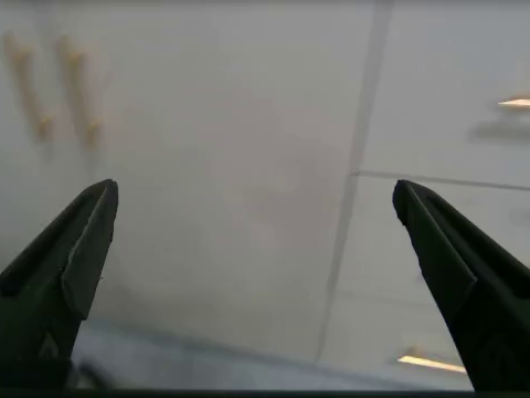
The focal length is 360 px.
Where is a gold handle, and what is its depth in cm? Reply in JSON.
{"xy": [18, 54], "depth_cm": 48.4}
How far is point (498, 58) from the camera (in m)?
0.362
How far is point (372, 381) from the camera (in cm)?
77.1
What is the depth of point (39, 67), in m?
0.490
